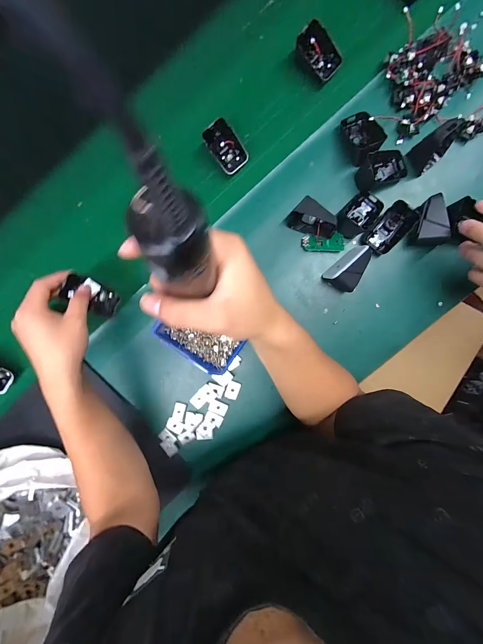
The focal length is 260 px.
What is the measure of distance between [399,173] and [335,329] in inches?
10.01

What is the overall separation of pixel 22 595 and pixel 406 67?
0.97 metres

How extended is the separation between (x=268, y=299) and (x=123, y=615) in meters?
0.28

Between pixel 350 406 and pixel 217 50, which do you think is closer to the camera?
pixel 350 406

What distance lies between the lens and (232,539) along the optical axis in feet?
0.74

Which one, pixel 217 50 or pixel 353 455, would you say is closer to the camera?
pixel 353 455

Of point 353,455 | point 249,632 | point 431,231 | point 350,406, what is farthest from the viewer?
point 431,231

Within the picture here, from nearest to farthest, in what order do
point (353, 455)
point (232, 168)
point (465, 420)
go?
point (353, 455), point (232, 168), point (465, 420)

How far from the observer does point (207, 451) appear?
1.427 feet

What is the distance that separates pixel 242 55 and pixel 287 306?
400 millimetres

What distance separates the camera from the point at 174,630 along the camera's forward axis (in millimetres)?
181

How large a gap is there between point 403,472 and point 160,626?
0.20 meters

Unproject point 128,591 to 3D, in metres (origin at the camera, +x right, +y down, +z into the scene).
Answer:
(-0.098, 0.233, 0.229)

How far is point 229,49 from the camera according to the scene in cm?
41.1

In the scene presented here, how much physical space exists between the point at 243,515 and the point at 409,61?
0.60 metres

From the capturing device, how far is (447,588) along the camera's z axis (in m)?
0.14

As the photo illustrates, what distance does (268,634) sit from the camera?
161mm

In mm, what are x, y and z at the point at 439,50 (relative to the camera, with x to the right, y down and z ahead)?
(278, -382, 372)

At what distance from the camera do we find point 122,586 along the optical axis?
0.23m

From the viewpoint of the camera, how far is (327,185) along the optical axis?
41.6 centimetres

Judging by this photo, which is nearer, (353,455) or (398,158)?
(353,455)

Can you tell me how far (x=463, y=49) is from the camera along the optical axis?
375mm

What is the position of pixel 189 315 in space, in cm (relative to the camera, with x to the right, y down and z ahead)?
(-3.7, -0.5, 18.6)
